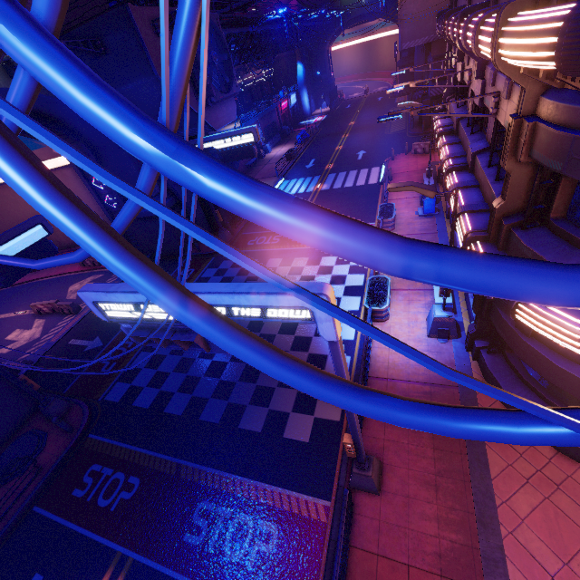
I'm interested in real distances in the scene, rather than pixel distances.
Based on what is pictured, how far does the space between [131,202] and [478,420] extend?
9.67 feet

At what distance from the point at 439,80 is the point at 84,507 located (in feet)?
137

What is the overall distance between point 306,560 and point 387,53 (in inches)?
3470

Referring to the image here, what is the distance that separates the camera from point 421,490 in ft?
26.0

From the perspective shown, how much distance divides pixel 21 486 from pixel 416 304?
17349 mm

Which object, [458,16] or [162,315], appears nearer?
[162,315]

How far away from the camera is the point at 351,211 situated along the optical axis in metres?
21.8

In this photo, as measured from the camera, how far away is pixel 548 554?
6.51 meters

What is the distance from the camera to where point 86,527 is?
9.48 metres

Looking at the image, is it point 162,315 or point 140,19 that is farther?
point 140,19

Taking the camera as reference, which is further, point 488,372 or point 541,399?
point 488,372

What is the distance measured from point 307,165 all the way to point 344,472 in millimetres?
31224

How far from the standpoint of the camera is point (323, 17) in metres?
36.1

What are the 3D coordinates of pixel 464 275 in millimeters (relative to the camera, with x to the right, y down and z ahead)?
(786, -67, 1307)

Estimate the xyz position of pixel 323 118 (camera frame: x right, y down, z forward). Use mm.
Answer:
(5999, -30313, 51188)

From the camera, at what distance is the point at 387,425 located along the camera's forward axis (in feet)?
30.9

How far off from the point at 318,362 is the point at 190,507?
6.52 meters

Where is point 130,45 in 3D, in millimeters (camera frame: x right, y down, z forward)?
(-7860, -12001, 14250)

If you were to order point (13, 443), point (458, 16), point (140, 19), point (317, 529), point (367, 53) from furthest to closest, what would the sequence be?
point (367, 53) > point (140, 19) > point (13, 443) > point (458, 16) > point (317, 529)

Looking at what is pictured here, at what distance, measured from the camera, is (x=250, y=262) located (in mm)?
1177

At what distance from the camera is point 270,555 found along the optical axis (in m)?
7.83

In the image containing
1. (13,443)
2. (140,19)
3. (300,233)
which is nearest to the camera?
(300,233)

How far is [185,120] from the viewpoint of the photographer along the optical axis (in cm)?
194
